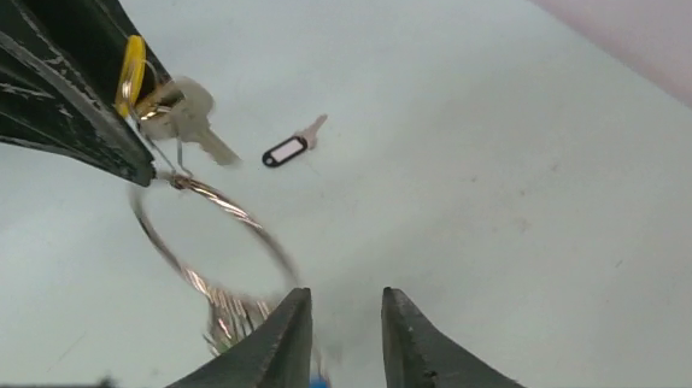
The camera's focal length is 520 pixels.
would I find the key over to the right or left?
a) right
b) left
b
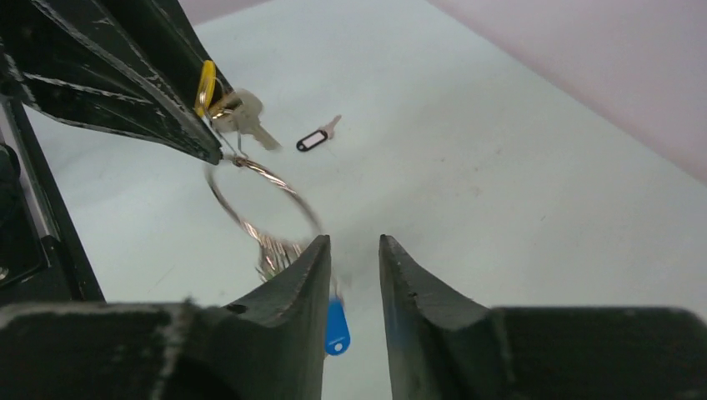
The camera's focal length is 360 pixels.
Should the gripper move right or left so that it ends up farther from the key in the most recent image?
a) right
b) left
a
